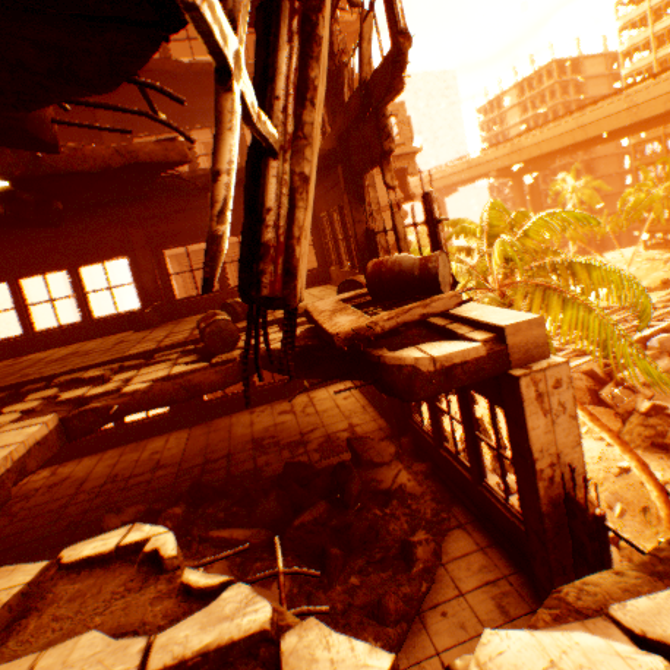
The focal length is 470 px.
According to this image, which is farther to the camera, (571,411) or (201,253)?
(201,253)

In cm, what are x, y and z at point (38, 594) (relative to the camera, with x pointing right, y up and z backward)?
(-201, -176, -352)

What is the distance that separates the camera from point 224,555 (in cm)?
369

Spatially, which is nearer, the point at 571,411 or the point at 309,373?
the point at 571,411

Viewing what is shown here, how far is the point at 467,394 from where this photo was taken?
6360mm

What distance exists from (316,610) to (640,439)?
19865 millimetres

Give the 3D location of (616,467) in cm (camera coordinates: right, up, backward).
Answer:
(1052, -487, -1708)

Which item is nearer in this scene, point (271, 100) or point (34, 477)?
point (271, 100)

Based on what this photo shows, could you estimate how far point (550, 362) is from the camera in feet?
14.8

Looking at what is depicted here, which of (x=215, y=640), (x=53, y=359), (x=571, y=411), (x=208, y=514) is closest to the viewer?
(x=215, y=640)

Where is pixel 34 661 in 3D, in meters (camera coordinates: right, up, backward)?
(-1.40, -1.52, -2.44)

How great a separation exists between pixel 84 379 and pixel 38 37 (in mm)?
7019

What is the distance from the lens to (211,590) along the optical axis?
2.71 meters

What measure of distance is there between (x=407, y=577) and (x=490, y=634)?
15.2ft

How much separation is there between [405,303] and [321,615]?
420 centimetres

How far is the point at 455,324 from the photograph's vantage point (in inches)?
214

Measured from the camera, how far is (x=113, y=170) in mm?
6070

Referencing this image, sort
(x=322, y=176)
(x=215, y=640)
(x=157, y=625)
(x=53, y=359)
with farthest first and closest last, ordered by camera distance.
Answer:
(x=53, y=359)
(x=322, y=176)
(x=157, y=625)
(x=215, y=640)

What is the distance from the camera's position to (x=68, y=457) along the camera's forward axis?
13415 mm

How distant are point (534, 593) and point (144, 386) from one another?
17.3 feet

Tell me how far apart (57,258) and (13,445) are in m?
9.29

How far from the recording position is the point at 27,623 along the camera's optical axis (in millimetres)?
3160

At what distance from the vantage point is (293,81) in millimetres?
1457
